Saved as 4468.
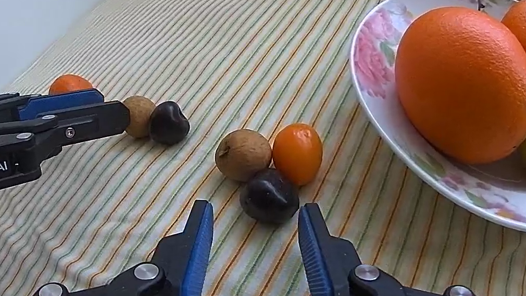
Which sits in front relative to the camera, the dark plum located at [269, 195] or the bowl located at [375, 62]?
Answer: the dark plum
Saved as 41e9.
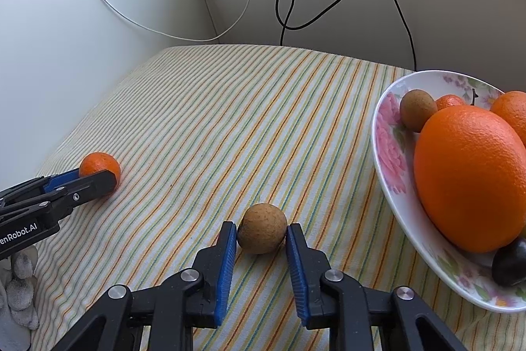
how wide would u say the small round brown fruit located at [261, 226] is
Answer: 2.3 centimeters
